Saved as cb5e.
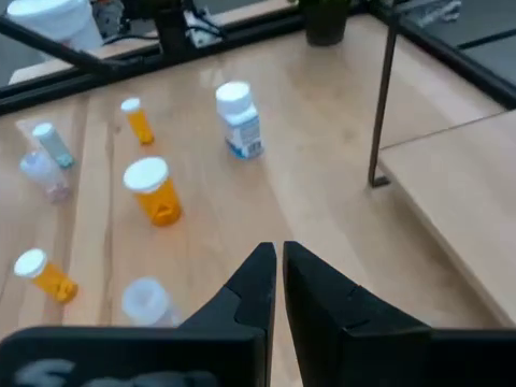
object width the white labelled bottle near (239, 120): 3.9cm
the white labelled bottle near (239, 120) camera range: 39.3cm
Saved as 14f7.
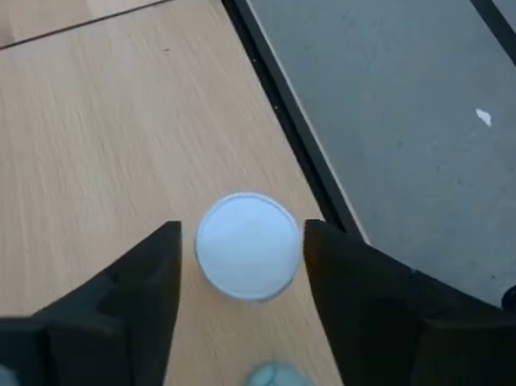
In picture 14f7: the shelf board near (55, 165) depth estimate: 16.3cm
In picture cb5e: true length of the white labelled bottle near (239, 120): 9.2cm
